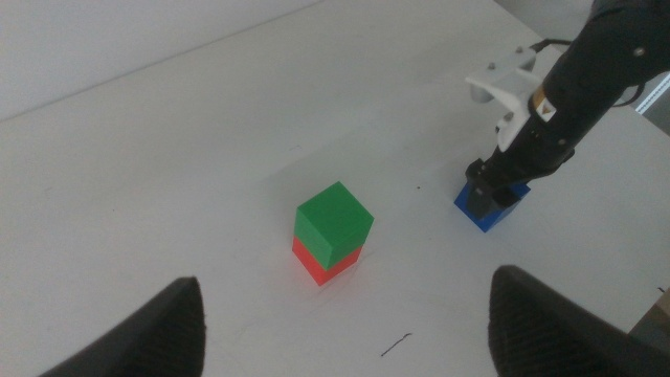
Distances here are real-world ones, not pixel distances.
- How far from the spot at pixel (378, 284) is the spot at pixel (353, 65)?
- ~363 millimeters
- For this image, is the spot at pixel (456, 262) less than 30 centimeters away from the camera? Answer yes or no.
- no
